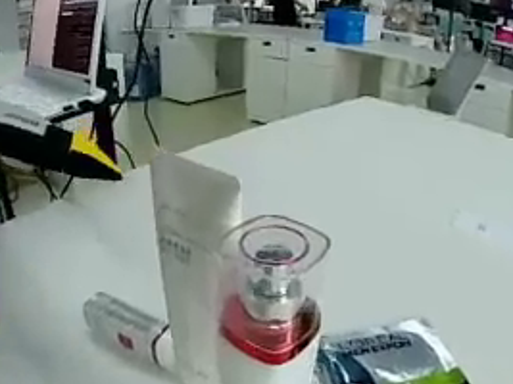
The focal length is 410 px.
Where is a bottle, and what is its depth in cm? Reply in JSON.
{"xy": [269, 312], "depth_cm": 16.1}
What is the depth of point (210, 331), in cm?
19.9
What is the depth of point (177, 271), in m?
0.20
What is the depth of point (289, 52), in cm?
274.6
